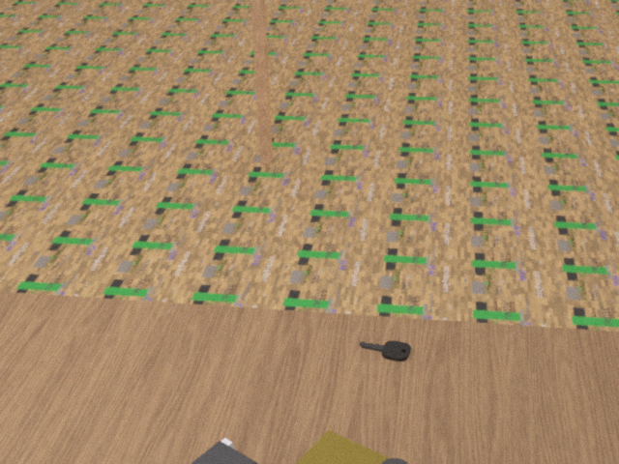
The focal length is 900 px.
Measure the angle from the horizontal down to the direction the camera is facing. roughly 30 deg
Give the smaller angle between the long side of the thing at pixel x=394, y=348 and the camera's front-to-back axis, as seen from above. roughly 69 deg
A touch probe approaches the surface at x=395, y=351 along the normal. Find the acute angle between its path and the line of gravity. roughly 0 deg
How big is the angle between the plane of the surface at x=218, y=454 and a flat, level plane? roughly 0 deg
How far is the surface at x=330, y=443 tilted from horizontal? roughly 0 deg
